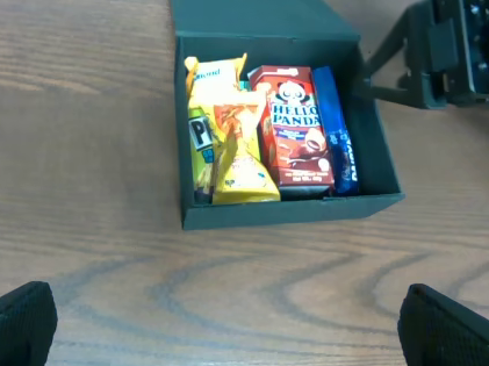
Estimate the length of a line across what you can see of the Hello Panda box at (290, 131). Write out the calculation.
Actual size: about 6.4 cm
Edges: (261, 136), (321, 126)
Size in pixels = sqrt((321 - 261)^2 + (136 - 126)^2) = 61 px
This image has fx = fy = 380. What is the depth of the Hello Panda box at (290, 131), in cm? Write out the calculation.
Depth = focal length * actual size / size in pixels = 380 * 6.4 / 61 = 39.9 cm
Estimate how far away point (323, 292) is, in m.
0.381
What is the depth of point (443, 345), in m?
0.078
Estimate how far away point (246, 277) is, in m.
0.375
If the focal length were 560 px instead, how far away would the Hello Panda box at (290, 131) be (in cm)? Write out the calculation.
Depth = focal length * actual size / size in pixels = 560 * 6.4 / 61 = 58.8 cm
